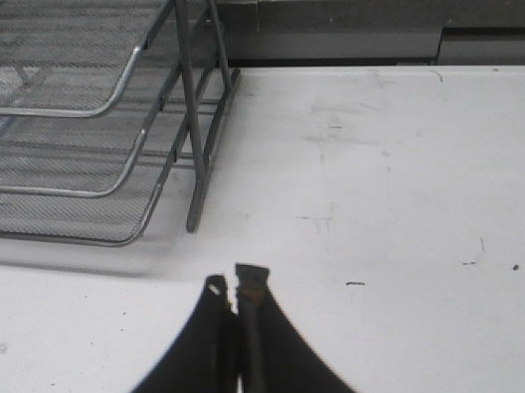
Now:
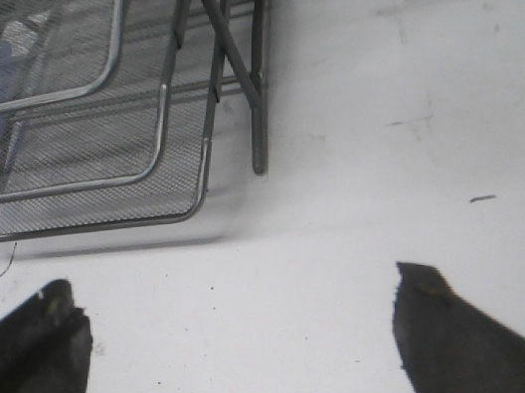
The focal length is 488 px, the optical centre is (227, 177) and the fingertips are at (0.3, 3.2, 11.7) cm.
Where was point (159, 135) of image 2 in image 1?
[128, 165]
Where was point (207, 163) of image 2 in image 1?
[154, 204]
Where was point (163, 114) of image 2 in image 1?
[135, 152]
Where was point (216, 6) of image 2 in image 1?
[192, 91]
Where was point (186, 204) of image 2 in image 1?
[125, 234]
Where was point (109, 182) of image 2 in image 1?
[70, 192]
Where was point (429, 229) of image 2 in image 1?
[312, 299]
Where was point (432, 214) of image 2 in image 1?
[316, 288]
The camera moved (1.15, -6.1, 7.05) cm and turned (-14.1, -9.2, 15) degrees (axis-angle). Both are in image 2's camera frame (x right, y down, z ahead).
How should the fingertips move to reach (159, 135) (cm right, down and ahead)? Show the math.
In image 1: (128, 165)
Lens distortion: small
Without the rotation = (128, 165) rotated by (14.1, 9.2, -15) degrees = (190, 61)
Parallax in y = 61 - 135 = -74 px
Pixels from centre = 61 - 177 = -116 px
Depth = (focal length · move down - pixels from centre · move ahead) / parallax = (488 · (-6.1) - (-116) · 7.05) / (-74) = (-2976.8 - (-817.8)) / (-74) = -2159 / (-74) = 29.2 cm
Right of the camera = (x - centre x) · depth / focal length = (159 - 227) · 29.2 / 488 = -4.1 cm
Down from the camera = (y - centre y) · depth / focal length = (135 - 177) · 29.2 / 488 = -2.5 cm
Offset = (right, down, depth) - fingertips = (-4.1, -2.5, 29.2) - (0.3, 3.2, 11.7) = (-4.4, -5.7, 17.5) cm
Is that point where the fingertips would close? no
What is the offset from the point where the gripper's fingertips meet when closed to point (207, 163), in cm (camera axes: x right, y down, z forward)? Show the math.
In image 1: (154, 204)
Lens distortion: small
Without the rotation = (154, 204) rotated by (14.1, 9.2, -15) degrees = (226, 92)
Parallax in y = 92 - 163 = -71 px
Pixels from centre = 92 - 177 = -85 px
Depth = (focal length · move down - pixels from centre · move ahead) / parallax = (488 · (-6.1) - (-85) · 7.05) / (-71) = (-2976.8 - (-599.25)) / (-71) = -2377.55 / (-71) = 33.5 cm
Right of the camera = (x - centre x) · depth / focal length = (207 - 227) · 33.5 / 488 = -1.4 cm
Down from the camera = (y - centre y) · depth / focal length = (163 - 177) · 33.5 / 488 = -1.0 cm
Offset = (right, down, depth) - fingertips = (-1.4, -1.0, 33.5) - (0.3, 3.2, 11.7) = (-1.7, -4.2, 21.8) cm
Is that point where the fingertips would close? no
